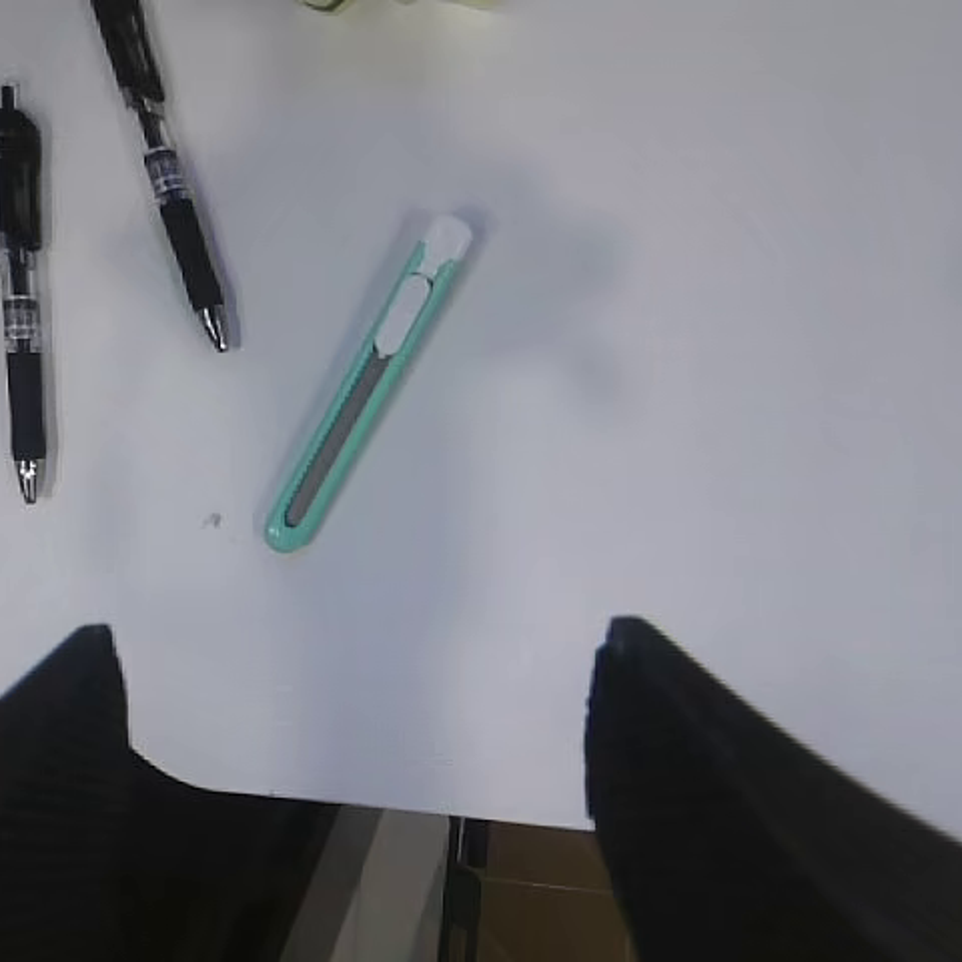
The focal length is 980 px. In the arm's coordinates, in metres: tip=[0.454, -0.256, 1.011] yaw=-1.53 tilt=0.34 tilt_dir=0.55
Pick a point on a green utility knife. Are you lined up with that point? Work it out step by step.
Green utility knife: pixel (301, 510)
Spot straight below the gripper: (450, 435)
Error right in the image ≈ -0.050 m
Error up in the image ≈ -0.026 m
Image right, in the arm's axes = (cos(yaw), sin(yaw)) = (cos(-1.53), sin(-1.53)) = (0.041, -0.999)
Image up, in the arm's axes = (-sin(yaw), cos(yaw)) = (0.999, 0.041)
Move = error right * image right + error up * image up = -0.050 * (0.041, -0.999) + (-0.026) * (0.999, 0.041) = (-0.028, 0.049) m
Target = tip + move = (0.454, -0.256) + (-0.028, 0.049) = (0.426, -0.207) m
Length of the move = sqrt((-0.028)^2 + 0.049^2) = 0.056 m
Lined up (within 0.02 m)? 0.056 >= 0.02, so no
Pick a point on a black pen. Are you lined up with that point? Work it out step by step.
Black pen: pixel (181, 219)
Spot straight below the gripper: (450, 435)
Error right in the image ≈ -0.093 m
Error up in the image ≈ 0.074 m
Image right, in the arm's axes = (cos(yaw), sin(yaw)) = (cos(-1.53), sin(-1.53)) = (0.041, -0.999)
Image up, in the arm's axes = (-sin(yaw), cos(yaw)) = (0.999, 0.041)
Move = error right * image right + error up * image up = -0.093 * (0.041, -0.999) + 0.074 * (0.999, 0.041) = (0.070, 0.096) m
Target = tip + move = (0.454, -0.256) + (0.070, 0.096) = (0.524, -0.160) m
Length of the move = sqrt(0.070^2 + 0.096^2) = 0.119 m
Lined up (within 0.02 m)? 0.119 >= 0.02, so no
